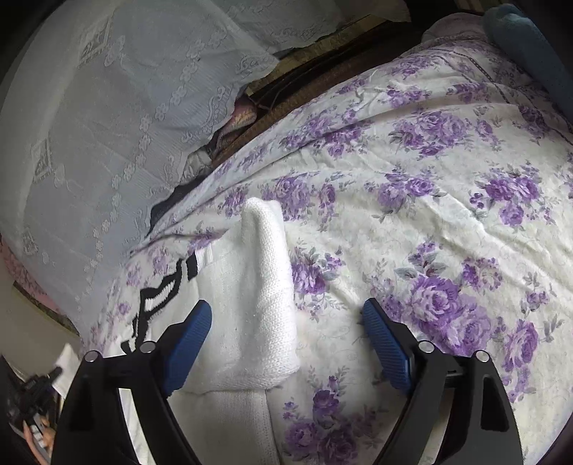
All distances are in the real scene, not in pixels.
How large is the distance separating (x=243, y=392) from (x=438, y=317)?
0.12 meters

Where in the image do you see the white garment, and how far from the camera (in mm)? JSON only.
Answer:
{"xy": [218, 286], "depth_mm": 190}

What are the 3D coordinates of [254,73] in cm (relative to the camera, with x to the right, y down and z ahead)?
(-7.3, -36.5, 36.4)

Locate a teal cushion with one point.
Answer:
[519, 35]

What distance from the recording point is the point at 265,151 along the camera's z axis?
258 mm

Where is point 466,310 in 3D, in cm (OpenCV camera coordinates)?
(7.9, 2.9, 7.1)

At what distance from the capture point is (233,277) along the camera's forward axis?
18.3cm

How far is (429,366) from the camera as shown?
5.4 centimetres

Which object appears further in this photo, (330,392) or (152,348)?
(330,392)

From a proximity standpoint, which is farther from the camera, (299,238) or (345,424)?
(299,238)

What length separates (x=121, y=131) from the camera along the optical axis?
0.42 metres

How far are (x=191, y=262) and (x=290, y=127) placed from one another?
21.3 centimetres

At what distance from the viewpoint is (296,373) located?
0.11 meters

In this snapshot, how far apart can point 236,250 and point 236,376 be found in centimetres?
11.9

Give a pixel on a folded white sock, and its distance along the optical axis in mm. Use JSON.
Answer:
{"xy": [265, 297], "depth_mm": 135}

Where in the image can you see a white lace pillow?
(107, 107)

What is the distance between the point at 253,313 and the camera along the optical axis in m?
0.14

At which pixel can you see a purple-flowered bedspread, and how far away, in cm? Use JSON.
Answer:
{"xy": [429, 179], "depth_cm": 11.8}

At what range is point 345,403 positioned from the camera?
81mm

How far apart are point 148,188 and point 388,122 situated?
0.64 m

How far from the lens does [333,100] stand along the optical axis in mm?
226

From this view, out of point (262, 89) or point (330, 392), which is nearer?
point (330, 392)
